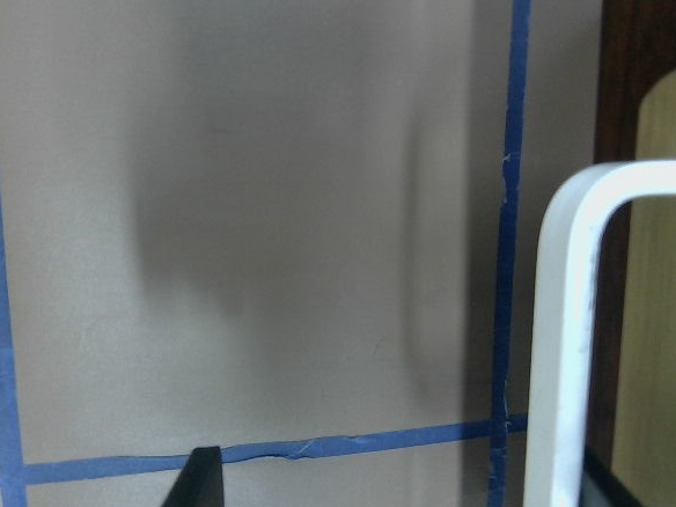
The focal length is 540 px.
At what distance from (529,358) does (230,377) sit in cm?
16.2

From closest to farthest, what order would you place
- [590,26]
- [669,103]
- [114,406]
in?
1. [669,103]
2. [114,406]
3. [590,26]

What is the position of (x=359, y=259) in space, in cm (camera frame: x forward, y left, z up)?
(26.7, -1.1, -0.3)

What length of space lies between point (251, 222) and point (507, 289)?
14.0 cm

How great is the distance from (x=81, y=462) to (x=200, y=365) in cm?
7.0

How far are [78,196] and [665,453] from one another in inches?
9.87

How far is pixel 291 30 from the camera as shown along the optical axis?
9.64 inches

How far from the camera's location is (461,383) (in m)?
0.29

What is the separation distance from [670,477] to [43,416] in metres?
0.26

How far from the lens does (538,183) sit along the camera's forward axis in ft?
0.93

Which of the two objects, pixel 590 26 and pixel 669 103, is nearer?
pixel 669 103

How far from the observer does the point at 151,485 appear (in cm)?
25.8

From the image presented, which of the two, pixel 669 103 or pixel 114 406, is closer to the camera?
pixel 669 103

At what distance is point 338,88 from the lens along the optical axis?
0.831 feet

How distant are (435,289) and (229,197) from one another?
114mm

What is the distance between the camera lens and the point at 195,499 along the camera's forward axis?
0.391 feet

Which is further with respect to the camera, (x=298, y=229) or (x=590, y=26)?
(x=590, y=26)

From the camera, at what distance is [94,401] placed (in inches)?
9.71

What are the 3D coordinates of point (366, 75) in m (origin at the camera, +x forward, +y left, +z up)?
(0.255, -0.013, 0.084)

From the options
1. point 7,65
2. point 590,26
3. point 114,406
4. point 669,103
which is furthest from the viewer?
point 590,26

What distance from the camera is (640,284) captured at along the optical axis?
20.1 centimetres

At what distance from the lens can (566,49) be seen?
0.28 meters

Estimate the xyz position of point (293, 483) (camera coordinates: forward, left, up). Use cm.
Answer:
(27.4, 2.3, -11.8)
